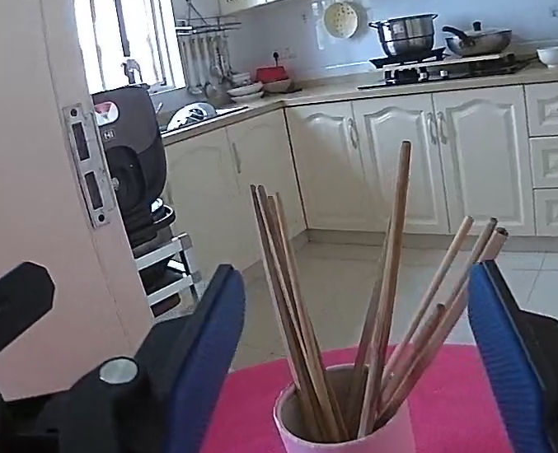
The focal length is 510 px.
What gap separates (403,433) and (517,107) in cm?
191.2

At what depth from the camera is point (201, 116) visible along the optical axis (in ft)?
7.91

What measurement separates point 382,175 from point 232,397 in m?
2.02

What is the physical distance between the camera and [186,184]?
211.6 centimetres

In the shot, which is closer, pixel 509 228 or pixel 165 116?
pixel 509 228

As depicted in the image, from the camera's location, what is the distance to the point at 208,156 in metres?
2.20

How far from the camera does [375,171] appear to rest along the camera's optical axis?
2410 millimetres

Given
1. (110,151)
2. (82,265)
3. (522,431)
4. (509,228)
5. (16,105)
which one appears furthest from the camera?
(509,228)

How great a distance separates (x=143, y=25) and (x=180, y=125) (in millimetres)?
835

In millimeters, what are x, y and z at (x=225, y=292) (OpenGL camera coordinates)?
(-13, -16, -119)

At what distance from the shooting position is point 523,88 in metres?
1.82

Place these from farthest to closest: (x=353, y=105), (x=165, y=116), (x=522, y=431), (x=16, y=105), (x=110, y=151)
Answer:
(x=165, y=116) > (x=353, y=105) > (x=110, y=151) > (x=16, y=105) > (x=522, y=431)

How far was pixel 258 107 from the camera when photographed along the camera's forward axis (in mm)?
2448

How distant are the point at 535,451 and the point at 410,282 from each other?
2.10 metres

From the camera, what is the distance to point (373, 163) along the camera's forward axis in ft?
7.87

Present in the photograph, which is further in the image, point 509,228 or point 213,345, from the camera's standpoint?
point 509,228

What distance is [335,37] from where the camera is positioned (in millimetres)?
2809

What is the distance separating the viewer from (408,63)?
2.29m

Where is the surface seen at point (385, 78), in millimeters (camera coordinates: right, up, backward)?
(513, 718, -2369)

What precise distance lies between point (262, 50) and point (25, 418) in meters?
3.28

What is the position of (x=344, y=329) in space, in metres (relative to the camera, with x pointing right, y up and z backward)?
(0.241, -0.392, -1.901)

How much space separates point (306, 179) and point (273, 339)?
1.02 meters

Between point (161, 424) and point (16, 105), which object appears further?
point (16, 105)
